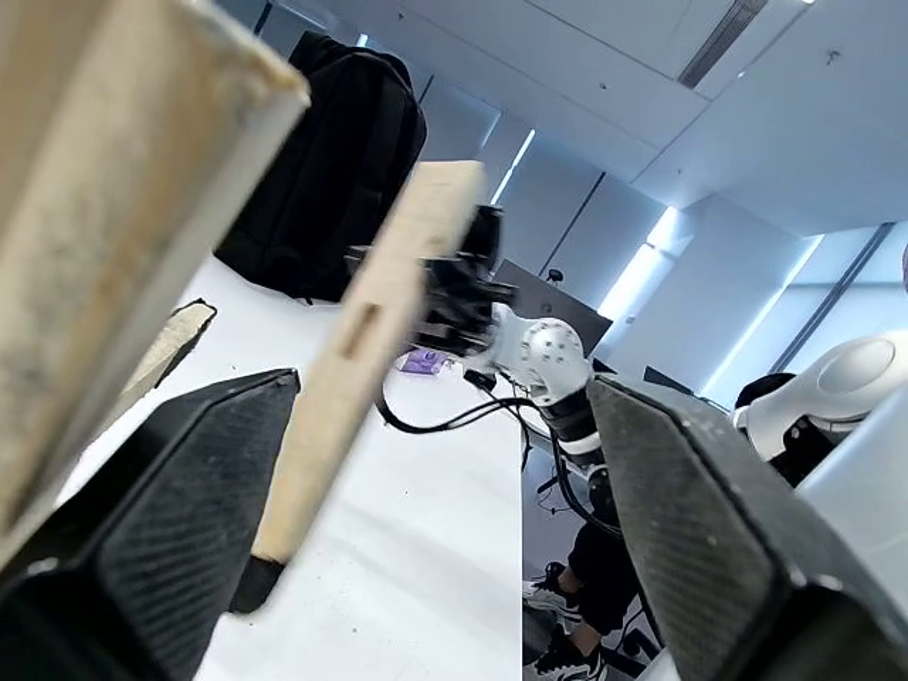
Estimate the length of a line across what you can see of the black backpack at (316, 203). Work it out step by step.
Actual size ≈ 40.6 cm
Opposite edges: (283, 292), (375, 53)
Size in pixels = √((375 - 283)² + (292 - 53)²) = 256 px
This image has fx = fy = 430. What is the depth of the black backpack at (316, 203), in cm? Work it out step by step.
Distance = focal length × actual size / size in pixels = 430 × 40.6 / 256 = 68.2 cm
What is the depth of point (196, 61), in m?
0.047
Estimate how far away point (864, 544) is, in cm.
16.7
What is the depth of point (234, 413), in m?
0.073
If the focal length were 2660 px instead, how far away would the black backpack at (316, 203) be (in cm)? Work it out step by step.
Distance = focal length × actual size / size in pixels = 2660 × 40.6 / 256 = 421.9 cm
